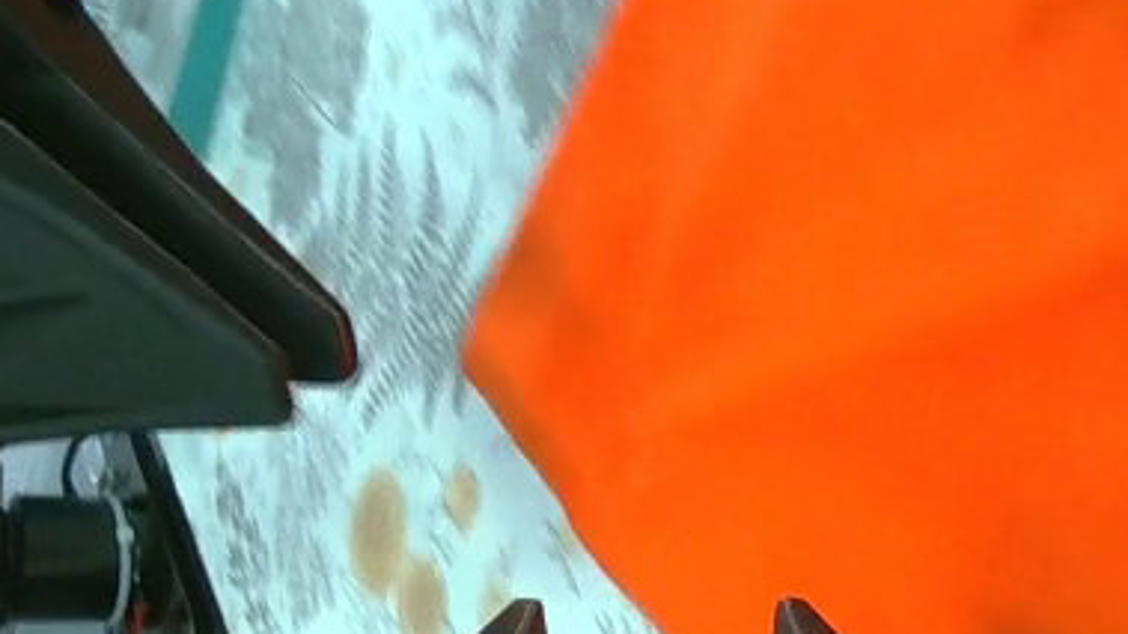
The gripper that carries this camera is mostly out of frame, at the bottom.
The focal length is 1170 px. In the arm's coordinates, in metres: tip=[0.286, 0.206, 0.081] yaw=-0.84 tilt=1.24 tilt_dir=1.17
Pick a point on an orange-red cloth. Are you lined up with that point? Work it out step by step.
Orange-red cloth: at (1066, 251)
Where the gripper would land if it went straight down: (959, 629)
Offset right in the picture: about 0.025 m
Offset up in the picture: about 0.055 m
Picture right, in the arm's axes = (cos(yaw), sin(yaw)) = (cos(-0.84), sin(-0.84)) = (0.667, -0.745)
Picture up, in the arm's axes = (-sin(yaw), cos(yaw)) = (0.745, 0.667)
Move = offset right * picture right + offset up * picture up = 0.025 * (0.667, -0.745) + 0.055 * (0.745, 0.667) = (0.058, 0.018) m
New position = tip + move = (0.286, 0.206) + (0.058, 0.018) = (0.344, 0.224) m
Length of the move = sqrt(0.058^2 + 0.018^2) = 0.061 m
Lined up (within 0.02 m)? 0.061 >= 0.02, so no
